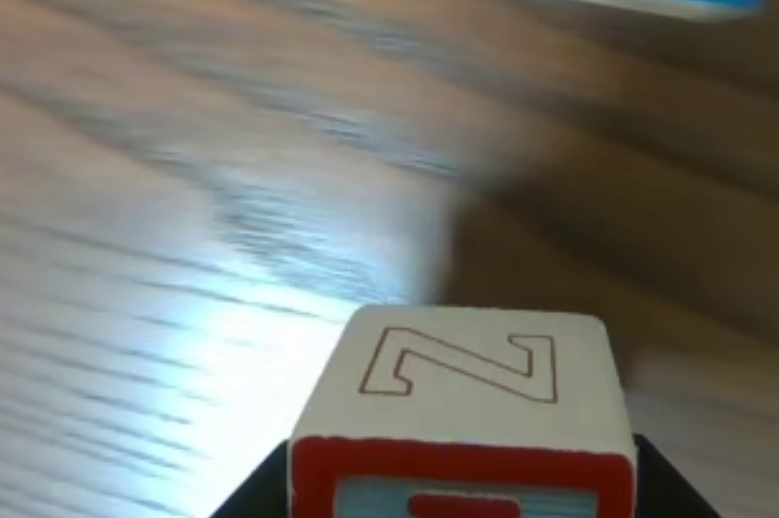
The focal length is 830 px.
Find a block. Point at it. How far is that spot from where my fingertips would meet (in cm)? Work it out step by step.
Where the fingertips would meet: pixel (447, 499), depth ~ 9.5 cm
Block: pixel (460, 450), depth ~ 7.0 cm
Forward = object depth - fingertip depth = 7.0 - 9.5 = -2.5 cm
Right of the fingertips ~ 0.1 cm
Down from the fingertips ~ -1.3 cm
Total distance = sqrt(forward**2 + right**2 + down**2) = sqrt((-2.5)**2 + 0.1**2 + (-1.3)**2) = 2.8 cm
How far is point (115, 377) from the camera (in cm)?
12.8
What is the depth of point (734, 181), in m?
0.108
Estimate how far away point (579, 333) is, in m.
0.092
